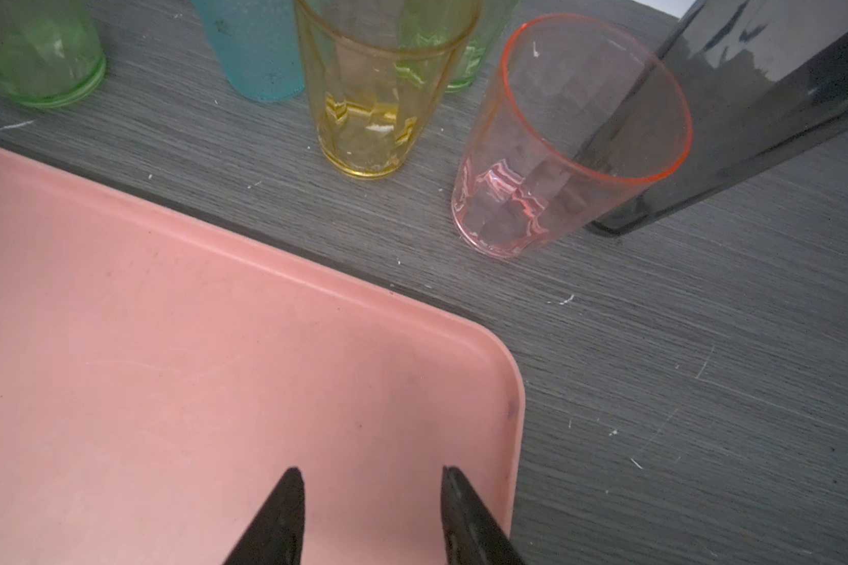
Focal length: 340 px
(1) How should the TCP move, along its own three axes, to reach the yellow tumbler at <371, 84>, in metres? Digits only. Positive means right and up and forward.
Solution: [0.000, 0.094, 0.109]
